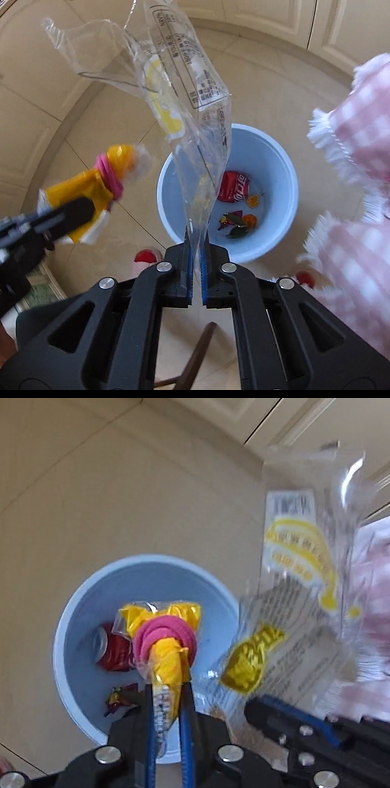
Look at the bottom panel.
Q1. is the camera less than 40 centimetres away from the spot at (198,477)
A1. no

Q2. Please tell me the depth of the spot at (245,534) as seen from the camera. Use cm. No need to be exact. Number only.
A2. 81

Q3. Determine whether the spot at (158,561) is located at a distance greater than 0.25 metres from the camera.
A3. yes

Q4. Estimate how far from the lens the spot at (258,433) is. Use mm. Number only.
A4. 778

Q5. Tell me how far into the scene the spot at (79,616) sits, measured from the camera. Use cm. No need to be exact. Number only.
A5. 35

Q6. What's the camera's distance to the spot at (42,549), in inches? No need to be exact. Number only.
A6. 22

